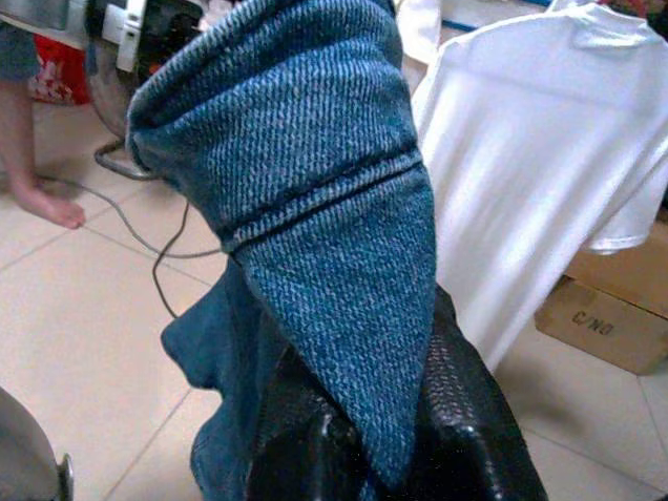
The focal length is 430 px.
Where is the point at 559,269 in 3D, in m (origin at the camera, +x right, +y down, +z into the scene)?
(0.340, 0.029, 0.634)

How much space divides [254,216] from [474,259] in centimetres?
63.4

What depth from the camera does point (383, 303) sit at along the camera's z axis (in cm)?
6.1

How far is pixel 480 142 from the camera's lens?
55.7cm

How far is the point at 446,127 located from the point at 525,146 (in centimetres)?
10.9

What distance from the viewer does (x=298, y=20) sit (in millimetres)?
65

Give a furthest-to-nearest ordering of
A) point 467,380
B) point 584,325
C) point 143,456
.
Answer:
point 584,325
point 143,456
point 467,380

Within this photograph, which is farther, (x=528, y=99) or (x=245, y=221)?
(x=528, y=99)

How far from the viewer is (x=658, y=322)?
3.533 feet

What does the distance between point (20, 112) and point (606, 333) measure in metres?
1.70

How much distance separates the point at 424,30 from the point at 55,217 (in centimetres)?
111.8

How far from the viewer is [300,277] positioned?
6.2cm

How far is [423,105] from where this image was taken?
1.780ft

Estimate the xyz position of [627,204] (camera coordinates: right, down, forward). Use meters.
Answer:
(0.407, -0.064, 0.580)

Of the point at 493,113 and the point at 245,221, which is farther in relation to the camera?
the point at 493,113

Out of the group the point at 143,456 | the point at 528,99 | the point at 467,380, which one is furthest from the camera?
the point at 143,456

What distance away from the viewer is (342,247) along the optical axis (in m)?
0.06

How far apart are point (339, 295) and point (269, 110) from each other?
29 millimetres

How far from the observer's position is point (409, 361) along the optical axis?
2.39 inches

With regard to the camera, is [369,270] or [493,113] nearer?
[369,270]

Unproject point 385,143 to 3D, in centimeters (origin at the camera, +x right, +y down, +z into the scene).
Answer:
(0.8, -1.7, 6.7)

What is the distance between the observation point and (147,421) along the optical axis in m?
0.83
